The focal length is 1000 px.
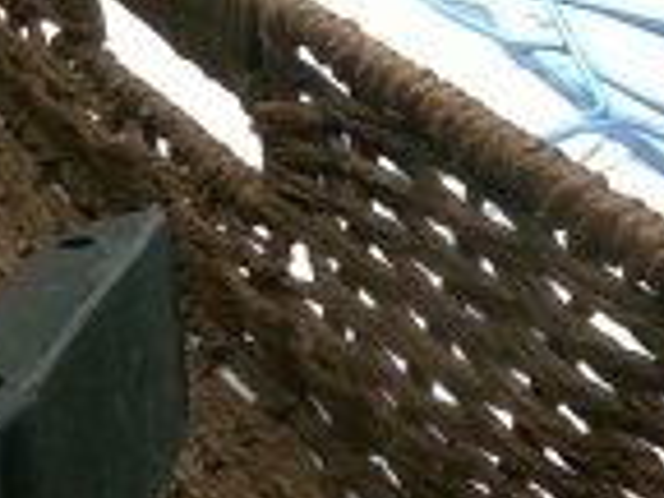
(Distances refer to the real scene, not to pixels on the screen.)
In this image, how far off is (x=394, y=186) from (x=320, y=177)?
0.03 metres

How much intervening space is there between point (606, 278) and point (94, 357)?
0.08 meters

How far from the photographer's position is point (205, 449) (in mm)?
252

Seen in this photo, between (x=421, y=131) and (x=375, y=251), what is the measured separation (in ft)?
0.11

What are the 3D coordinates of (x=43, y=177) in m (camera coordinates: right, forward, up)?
(-0.089, 0.332, 0.021)

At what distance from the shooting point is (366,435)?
0.23m

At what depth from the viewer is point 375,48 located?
0.587 feet

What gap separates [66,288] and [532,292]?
9.0cm

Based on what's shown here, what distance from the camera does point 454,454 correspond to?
19.7 cm

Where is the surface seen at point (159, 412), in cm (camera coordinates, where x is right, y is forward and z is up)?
(-1.7, 10.4, -1.7)

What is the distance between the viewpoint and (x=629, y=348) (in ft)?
0.48

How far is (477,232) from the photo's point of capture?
0.559 feet

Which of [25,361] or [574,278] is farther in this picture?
[574,278]

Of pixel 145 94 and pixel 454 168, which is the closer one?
pixel 454 168

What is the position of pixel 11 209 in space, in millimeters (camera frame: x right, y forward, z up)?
(-96, 323, 11)

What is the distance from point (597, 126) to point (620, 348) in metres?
0.22

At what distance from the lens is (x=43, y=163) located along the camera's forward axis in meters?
0.34

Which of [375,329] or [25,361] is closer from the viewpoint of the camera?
[25,361]

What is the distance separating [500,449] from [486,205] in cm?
4.8

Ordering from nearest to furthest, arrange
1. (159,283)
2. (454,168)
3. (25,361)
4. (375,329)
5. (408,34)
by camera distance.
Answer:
(25,361) → (159,283) → (454,168) → (375,329) → (408,34)

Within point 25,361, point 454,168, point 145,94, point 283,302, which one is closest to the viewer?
point 25,361

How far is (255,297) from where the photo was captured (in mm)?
234

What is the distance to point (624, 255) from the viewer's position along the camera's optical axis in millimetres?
141
